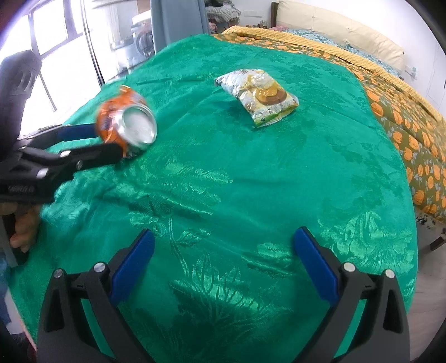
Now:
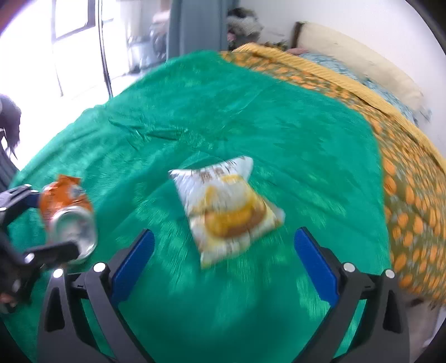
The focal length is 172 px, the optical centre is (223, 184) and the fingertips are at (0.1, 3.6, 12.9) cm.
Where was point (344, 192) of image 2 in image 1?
[338, 102]
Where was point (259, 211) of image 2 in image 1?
[282, 92]
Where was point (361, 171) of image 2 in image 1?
[348, 95]
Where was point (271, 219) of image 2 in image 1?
[291, 99]
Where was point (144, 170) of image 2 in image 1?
[187, 94]
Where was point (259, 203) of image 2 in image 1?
[280, 88]
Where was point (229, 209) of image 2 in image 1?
[263, 86]
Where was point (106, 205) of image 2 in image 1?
[162, 114]
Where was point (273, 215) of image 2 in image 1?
[291, 98]
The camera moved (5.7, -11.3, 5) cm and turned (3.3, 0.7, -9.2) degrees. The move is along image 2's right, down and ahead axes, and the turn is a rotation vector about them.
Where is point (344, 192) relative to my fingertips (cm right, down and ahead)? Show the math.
Match in image 1: (338, 102)
Lens distortion: too large to triangulate
Depth by eye ≈ 19.6 cm
Right of the camera ≈ 17.0 cm
Down from the camera ≈ 1.1 cm
Offset = (right, down, depth) - fingertips = (17.0, 1.1, 19.6) - (0.1, 3.6, 12.9) = (16.9, -2.5, 6.7) cm
Would closing now pinch that exact spot? no
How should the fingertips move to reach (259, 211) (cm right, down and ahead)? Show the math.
Match in image 1: (282, 92)
Lens distortion: too large to triangulate
Depth by eye ≈ 13.7 cm
Right of the camera = (x - centre x) × depth / focal length = (259 - 223) × 13.7 / 172 = 2.9 cm
Down from the camera = (y - centre y) × depth / focal length = (211 - 184) × 13.7 / 172 = 2.2 cm
Offset = (right, down, depth) - fingertips = (2.9, 2.2, 13.7) - (0.1, 3.6, 12.9) = (2.8, -1.4, 0.8) cm
Would closing now pinch that exact spot? maybe
